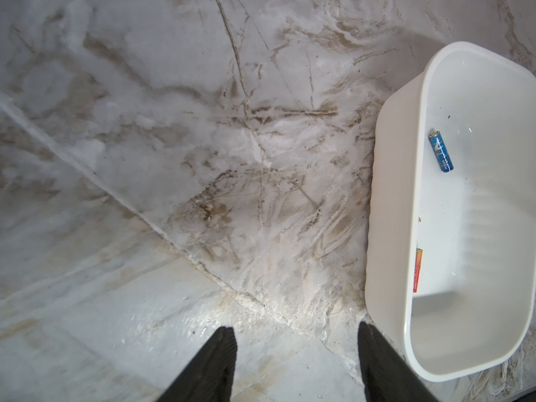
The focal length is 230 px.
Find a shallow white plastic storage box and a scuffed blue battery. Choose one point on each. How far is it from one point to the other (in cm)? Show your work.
Shallow white plastic storage box: at (467, 214), depth ≈ 26.3 cm
Scuffed blue battery: at (436, 140), depth ≈ 23.9 cm
Offset in the image plane ≈ 9.0 cm
Depth offset = 26.3 − 23.9 = 2.4 cm
Straight-line distance = √(offset in the image plane² + depth offset²) = √(9.0² + 2.4²) = 9.3 cm
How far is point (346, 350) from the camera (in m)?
0.222
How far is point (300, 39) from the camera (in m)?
0.193
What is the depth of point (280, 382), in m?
0.199
